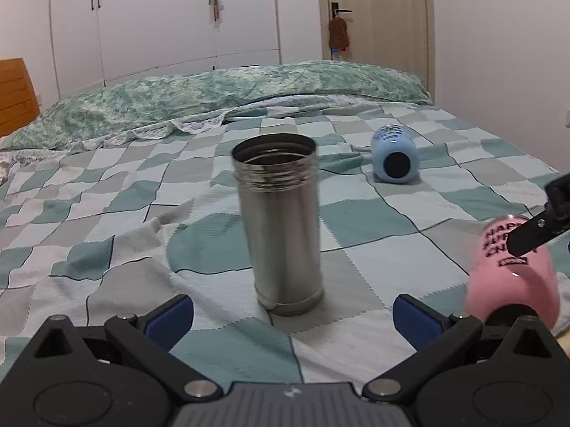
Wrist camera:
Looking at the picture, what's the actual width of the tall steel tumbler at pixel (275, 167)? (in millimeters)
about 56 millimeters
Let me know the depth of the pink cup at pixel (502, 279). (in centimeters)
about 18.3 centimeters
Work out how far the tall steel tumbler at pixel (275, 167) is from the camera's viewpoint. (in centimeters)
about 20.0 centimeters
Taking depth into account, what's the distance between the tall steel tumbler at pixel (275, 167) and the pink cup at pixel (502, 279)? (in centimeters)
about 17.5 centimeters
